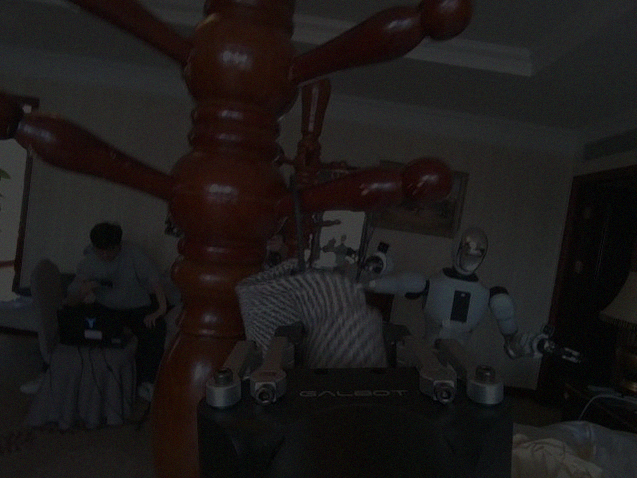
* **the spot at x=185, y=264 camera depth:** 0.28 metres
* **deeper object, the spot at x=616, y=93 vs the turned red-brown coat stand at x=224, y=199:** The spot at x=616, y=93
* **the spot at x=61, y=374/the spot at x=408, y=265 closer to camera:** The spot at x=61, y=374
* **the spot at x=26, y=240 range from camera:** 3.56 metres
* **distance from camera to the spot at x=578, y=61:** 2.30 metres
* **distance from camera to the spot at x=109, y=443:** 2.12 metres
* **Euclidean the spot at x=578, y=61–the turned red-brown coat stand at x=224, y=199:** 2.79 metres
